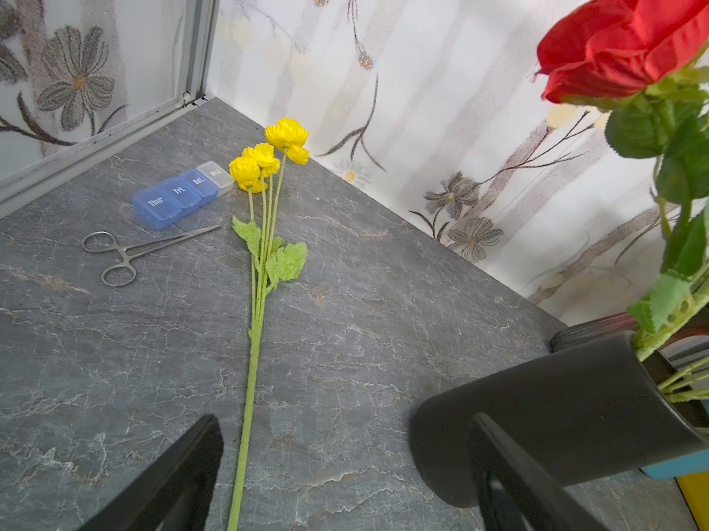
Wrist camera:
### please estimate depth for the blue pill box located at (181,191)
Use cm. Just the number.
32

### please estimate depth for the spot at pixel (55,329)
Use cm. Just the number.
21

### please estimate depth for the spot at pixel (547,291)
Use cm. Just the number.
68

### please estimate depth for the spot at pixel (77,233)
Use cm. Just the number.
26

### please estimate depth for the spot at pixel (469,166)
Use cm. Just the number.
54

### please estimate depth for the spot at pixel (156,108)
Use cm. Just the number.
45

